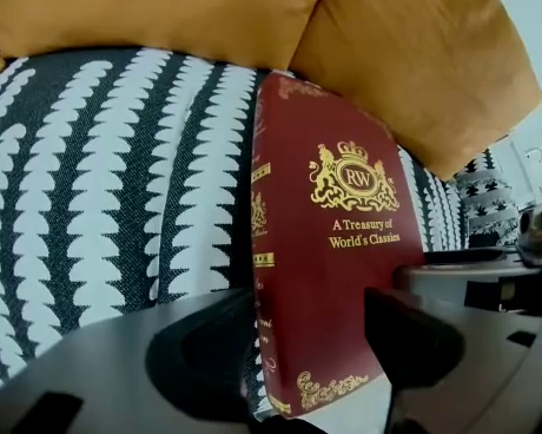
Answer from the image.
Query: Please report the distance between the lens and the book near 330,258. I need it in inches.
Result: 4.4 inches
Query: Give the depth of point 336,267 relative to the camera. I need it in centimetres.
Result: 11.2 centimetres
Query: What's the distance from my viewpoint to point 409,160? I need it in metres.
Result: 0.267 metres
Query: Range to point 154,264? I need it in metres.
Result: 0.126 metres
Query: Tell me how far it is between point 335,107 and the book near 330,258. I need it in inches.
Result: 5.5 inches
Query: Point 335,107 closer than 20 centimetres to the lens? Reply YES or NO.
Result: YES
